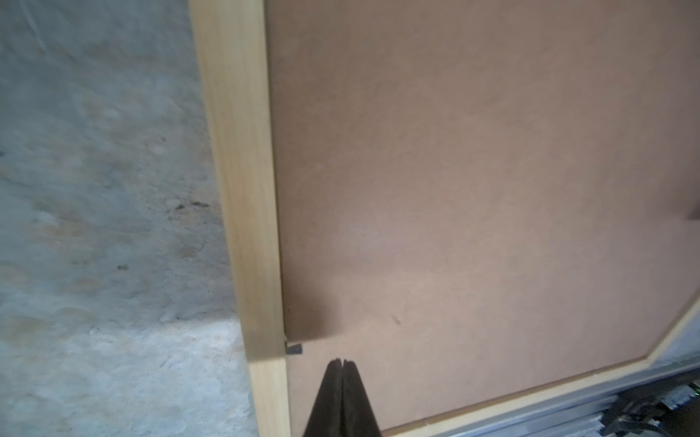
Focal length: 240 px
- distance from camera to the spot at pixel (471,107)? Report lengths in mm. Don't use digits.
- eighty millimetres
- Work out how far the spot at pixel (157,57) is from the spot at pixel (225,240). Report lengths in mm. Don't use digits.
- fifty-one millimetres
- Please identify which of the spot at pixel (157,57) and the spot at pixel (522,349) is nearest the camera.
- the spot at pixel (157,57)
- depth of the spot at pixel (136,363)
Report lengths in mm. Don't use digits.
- one hundred millimetres
